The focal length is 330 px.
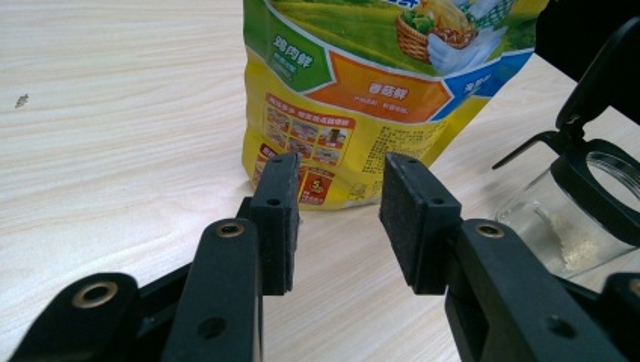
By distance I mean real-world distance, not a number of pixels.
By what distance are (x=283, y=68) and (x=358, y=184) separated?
3.60 inches

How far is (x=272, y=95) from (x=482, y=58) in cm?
10.5

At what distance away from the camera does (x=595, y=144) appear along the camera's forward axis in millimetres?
243

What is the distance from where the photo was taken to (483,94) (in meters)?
0.180

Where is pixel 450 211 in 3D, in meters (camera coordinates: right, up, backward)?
(0.032, -0.007, -0.081)

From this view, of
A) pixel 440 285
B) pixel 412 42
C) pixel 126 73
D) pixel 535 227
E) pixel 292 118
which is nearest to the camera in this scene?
pixel 440 285

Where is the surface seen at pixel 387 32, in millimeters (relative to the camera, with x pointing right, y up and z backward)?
(29, 65, -142)

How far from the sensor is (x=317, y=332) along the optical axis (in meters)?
0.196

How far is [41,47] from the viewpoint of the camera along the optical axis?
0.281m

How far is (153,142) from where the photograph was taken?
250 mm

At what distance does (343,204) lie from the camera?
0.235 meters

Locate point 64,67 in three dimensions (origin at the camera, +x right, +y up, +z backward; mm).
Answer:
(-216, 97, -274)

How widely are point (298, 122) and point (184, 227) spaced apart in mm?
106

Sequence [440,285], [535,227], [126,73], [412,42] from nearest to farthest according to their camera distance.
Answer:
[440,285]
[412,42]
[535,227]
[126,73]

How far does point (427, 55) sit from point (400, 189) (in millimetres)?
82

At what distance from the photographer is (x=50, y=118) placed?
9.46 inches

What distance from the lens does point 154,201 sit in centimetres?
22.1

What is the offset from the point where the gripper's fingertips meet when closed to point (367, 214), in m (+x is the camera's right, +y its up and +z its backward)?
(0.028, -0.024, -0.147)

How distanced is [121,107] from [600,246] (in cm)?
36.9

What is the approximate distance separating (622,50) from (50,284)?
0.356 meters

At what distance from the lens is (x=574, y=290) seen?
0.066 metres

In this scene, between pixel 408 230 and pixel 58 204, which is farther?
pixel 58 204

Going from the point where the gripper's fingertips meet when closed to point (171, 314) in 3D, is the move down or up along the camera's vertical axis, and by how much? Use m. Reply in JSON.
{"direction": "down", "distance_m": 0.024}

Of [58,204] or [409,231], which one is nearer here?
[409,231]

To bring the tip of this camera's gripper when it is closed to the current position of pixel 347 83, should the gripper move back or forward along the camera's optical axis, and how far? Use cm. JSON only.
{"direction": "forward", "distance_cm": 4.6}

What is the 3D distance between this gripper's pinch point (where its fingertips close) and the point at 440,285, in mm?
42

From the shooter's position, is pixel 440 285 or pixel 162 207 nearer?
pixel 440 285
